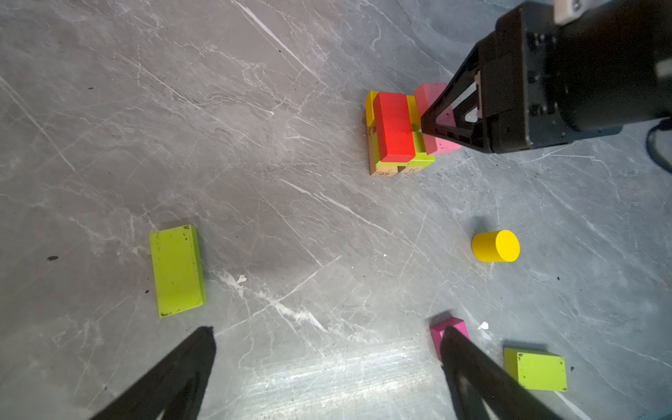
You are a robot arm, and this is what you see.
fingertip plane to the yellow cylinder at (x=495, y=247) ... 129 mm
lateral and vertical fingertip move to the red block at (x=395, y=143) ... right 64 mm / up 39 mm
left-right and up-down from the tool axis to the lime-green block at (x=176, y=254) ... left 116 mm / down 26 mm
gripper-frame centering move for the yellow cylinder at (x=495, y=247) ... right 170 mm / down 52 mm
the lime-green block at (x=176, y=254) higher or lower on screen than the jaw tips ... higher
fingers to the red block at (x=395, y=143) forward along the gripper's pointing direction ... 153 mm
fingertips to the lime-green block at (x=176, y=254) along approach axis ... 88 mm
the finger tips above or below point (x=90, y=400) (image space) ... above
